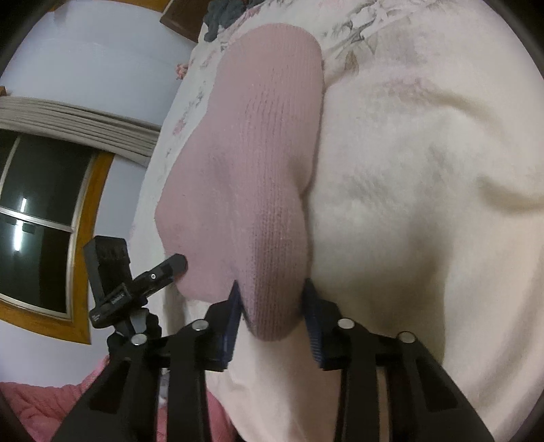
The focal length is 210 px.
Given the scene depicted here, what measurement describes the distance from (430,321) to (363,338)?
0.133 ft

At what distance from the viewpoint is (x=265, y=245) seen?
115 millimetres

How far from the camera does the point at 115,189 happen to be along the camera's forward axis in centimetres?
118.2

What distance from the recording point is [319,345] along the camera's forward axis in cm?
7.3

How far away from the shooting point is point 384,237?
0.101 meters

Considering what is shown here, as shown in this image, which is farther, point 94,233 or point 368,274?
point 94,233

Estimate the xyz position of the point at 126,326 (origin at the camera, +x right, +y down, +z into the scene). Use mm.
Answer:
(-167, 109, 180)

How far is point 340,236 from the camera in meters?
0.120

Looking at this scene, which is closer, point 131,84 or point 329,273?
point 329,273

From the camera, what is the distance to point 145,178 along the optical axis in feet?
2.876

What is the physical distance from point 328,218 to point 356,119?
73mm

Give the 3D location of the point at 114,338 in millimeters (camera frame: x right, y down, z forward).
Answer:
(-192, 129, 175)

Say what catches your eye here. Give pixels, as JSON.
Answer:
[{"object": "window", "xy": [37, 211]}]

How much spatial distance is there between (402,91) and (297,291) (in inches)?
5.87

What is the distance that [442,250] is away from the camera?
0.242 feet

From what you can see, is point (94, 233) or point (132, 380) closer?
point (132, 380)

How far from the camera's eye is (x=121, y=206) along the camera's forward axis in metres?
1.222

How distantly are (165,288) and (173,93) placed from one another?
1827mm
